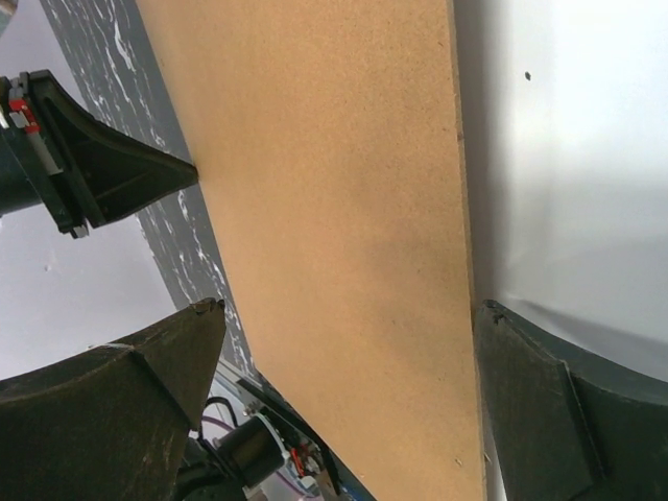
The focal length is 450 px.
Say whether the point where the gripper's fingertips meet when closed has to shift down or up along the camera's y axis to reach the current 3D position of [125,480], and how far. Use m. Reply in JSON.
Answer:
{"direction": "down", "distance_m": 0.026}

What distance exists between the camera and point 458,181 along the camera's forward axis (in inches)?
5.74

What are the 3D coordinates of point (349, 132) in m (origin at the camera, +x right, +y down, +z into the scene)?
(0.007, -0.048, 0.185)

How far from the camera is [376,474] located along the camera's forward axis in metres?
0.308

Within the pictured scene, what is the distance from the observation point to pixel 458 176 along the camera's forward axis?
14.5 centimetres

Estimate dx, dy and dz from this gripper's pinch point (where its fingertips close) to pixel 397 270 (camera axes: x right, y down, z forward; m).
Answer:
(0.023, -0.010, 0.045)

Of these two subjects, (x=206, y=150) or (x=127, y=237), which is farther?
(x=127, y=237)

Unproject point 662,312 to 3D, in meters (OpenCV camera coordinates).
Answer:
(0.092, 0.017, 0.118)

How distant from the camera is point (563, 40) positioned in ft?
0.370

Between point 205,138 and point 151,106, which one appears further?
point 151,106

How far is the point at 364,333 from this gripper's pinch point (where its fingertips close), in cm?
9.6

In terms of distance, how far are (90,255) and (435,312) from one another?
24.17 inches

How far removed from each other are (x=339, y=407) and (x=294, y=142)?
18.8 centimetres

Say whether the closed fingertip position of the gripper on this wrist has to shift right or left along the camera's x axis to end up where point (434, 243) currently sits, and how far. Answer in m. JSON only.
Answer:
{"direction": "right", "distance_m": 0.034}

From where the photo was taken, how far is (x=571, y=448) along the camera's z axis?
3.00 inches

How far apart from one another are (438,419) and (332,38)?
172 mm

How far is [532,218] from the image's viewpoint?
0.461 ft

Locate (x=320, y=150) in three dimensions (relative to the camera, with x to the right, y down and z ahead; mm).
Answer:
(-6, -46, 209)

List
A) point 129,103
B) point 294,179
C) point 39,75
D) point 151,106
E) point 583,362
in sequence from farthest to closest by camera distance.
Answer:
point 129,103 → point 151,106 → point 39,75 → point 294,179 → point 583,362

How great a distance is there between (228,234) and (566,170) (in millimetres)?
290

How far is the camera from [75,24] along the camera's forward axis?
0.506 metres

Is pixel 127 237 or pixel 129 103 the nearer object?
pixel 129 103

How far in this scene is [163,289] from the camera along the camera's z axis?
71.7 centimetres

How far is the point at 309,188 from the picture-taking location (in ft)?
0.759

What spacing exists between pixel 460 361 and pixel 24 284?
2.090 feet

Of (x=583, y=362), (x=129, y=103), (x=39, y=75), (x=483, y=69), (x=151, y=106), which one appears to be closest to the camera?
(x=583, y=362)

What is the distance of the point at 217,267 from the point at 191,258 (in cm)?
8.3
